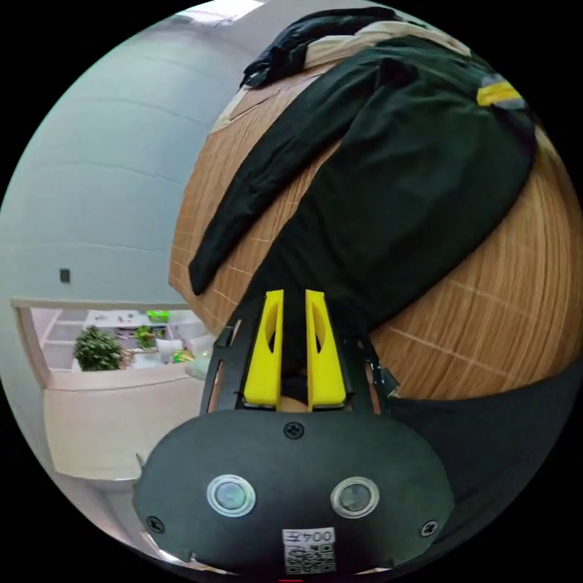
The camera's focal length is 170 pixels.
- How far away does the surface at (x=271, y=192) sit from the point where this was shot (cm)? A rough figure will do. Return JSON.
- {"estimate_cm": 33}
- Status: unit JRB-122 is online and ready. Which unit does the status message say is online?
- Unit JRB-122
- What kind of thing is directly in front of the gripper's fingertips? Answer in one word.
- Clothing
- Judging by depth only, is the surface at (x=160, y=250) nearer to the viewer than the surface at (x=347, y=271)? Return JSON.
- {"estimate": false}
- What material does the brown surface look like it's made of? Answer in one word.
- Wood
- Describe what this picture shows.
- A fisheye view from above a gripper with two yellow fingers shows dark clothing spread on a brown wood-grain surface, with a pale wall and some green plants off to the left.
